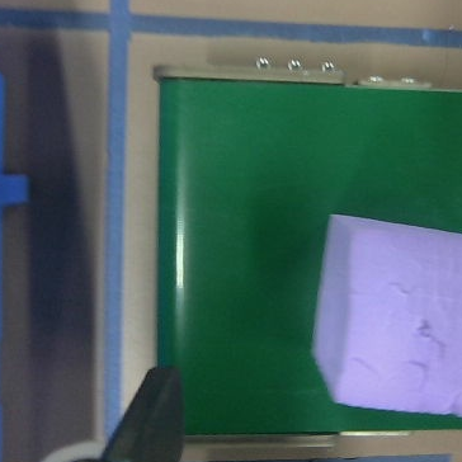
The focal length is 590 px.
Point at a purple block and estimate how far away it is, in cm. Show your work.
Location: (415, 311)
Edge pixels: (405, 410), (425, 228)
Size in pixels = sqrt((425 - 405)^2 + (410 - 228)^2) = 183 px
Physical size ≈ 6.3 cm
Distance = focal length * physical size / size in pixels = 590 * 6.3 / 183 = 20.3 cm
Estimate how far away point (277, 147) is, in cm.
24.8
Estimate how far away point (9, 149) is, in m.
0.306
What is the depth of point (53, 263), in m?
0.309
